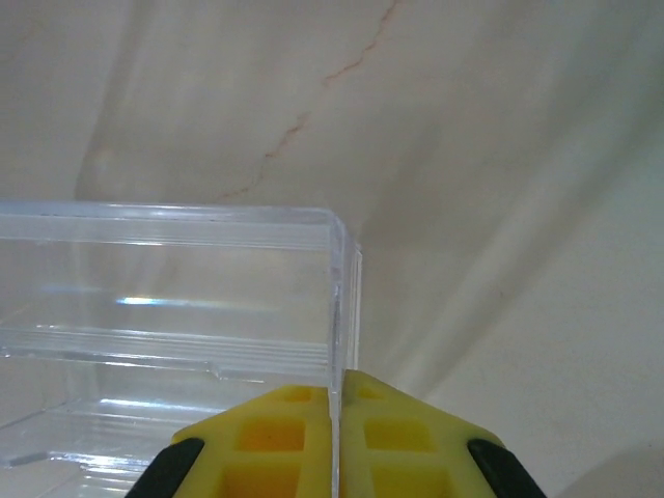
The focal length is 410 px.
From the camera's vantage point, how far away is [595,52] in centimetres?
10.5

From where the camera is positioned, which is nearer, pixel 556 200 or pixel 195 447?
pixel 195 447

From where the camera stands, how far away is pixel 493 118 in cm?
11.2

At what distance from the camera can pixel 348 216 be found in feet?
0.41

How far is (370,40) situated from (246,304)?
8.8 cm

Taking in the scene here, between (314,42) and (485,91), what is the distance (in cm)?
4.9

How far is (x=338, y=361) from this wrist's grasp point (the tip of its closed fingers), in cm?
4.3

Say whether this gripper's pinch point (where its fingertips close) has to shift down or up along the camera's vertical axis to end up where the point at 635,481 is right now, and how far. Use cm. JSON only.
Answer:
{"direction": "down", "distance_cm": 4.3}

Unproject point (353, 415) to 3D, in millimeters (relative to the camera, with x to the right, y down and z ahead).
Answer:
(4, 29, 71)

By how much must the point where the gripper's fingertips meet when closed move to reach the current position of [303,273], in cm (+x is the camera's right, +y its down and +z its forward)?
(-1.0, -2.6, 3.4)

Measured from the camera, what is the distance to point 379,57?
112 mm

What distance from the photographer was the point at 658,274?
0.382 feet

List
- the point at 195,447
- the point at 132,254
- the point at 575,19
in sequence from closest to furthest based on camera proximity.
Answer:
the point at 195,447 < the point at 575,19 < the point at 132,254

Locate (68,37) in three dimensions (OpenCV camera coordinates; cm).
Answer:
(-7.9, -6.4, 12.3)

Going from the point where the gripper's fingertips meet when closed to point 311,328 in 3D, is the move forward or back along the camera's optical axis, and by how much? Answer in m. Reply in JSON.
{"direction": "forward", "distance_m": 0.041}

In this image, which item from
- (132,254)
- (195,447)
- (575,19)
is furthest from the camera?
(132,254)

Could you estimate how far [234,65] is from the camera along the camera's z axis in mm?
118

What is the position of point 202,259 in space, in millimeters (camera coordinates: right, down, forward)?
(-41, 3, 131)

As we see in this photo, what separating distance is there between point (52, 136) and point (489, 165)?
0.450ft

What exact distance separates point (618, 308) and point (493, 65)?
80mm

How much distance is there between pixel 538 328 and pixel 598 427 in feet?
0.13

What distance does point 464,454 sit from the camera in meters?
0.06

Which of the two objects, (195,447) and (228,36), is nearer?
(195,447)

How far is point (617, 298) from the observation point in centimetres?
12.0

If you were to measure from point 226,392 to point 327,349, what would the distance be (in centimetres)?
4.4

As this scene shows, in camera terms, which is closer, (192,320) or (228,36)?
(228,36)

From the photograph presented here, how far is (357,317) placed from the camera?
0.13 m
